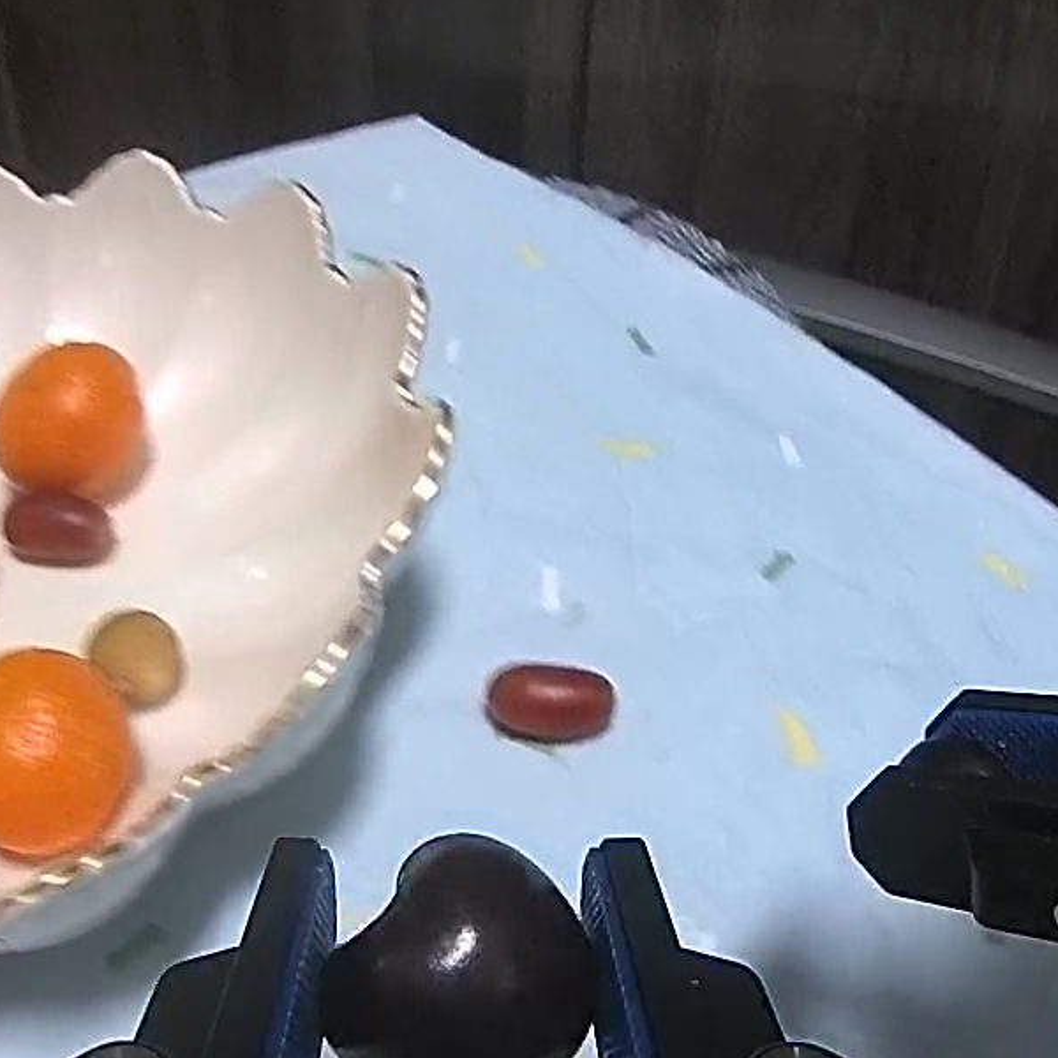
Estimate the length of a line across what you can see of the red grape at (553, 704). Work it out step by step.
True size ~ 3.1 cm
Edge pixels: (484, 704), (616, 704)
Size in the image = 616 - 484 = 132 px
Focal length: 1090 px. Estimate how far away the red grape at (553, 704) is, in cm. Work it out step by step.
Distance = focal length * true size / size in the image = 1090 * 3.1 / 132 = 25.6 cm
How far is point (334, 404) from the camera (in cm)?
28.6
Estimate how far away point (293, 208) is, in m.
0.301
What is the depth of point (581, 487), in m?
0.314
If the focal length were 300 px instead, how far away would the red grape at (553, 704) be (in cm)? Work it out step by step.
Distance = focal length * true size / size in the image = 300 * 3.1 / 132 = 7.0 cm
